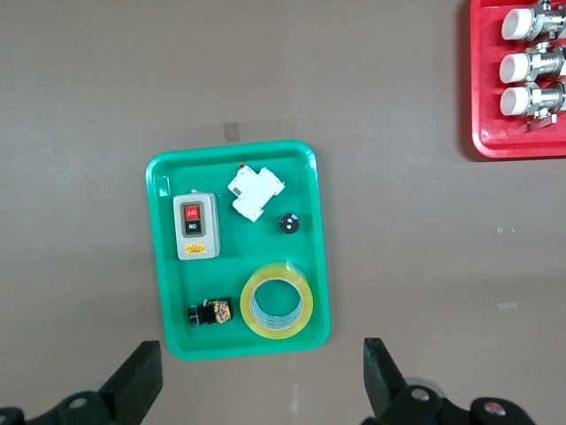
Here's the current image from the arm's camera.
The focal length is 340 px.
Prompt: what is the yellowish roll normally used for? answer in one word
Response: sticking

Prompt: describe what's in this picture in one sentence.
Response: a green tray holding a roll of tape and some small electrical-looking parts sits on a grey-brown surface, with part of a red tray of metal fittings at the top right and black gripper fingers at the bottom.

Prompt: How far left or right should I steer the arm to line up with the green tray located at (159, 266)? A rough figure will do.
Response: 18 centimeters left.

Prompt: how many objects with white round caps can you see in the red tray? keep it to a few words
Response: three of them

